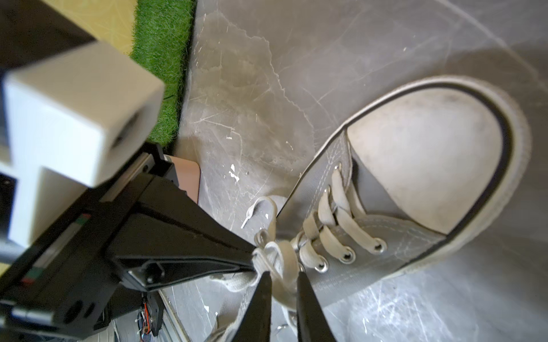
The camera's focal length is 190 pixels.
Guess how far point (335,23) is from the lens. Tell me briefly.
Maybe 165 millimeters.
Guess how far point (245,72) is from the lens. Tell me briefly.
Maybe 243 millimeters.
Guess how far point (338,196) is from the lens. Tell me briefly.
Maybe 112 millimeters.
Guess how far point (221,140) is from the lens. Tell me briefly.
Maybe 274 millimeters.
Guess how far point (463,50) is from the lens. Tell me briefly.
Maybe 112 millimeters.
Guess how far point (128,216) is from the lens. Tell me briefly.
Maybe 103 millimeters.
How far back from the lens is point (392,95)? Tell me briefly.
106 millimeters.
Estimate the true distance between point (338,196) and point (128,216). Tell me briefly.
approx 117 millimeters
